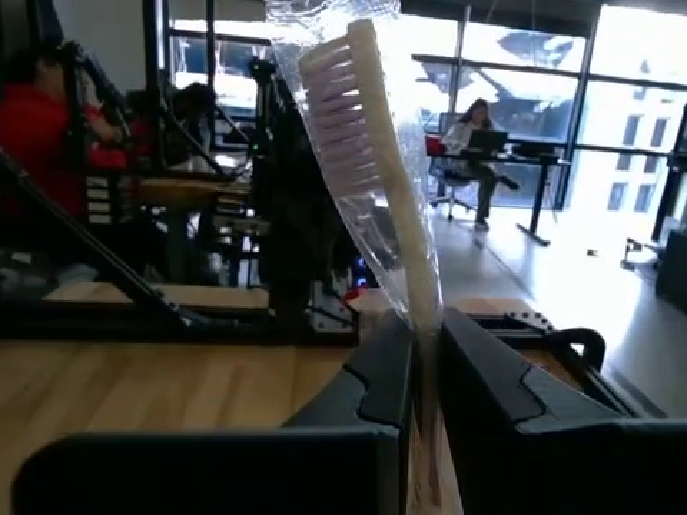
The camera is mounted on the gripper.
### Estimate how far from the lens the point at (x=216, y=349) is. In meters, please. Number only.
0.590

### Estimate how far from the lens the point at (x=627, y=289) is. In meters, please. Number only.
3.035

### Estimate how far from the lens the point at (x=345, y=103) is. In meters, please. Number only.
0.114

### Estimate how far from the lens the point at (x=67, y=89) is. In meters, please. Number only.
1.544

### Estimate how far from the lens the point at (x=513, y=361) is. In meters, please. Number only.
0.075

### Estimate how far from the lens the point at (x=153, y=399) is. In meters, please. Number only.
0.493

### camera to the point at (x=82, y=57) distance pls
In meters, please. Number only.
1.513

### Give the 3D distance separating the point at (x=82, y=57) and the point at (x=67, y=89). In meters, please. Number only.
0.111

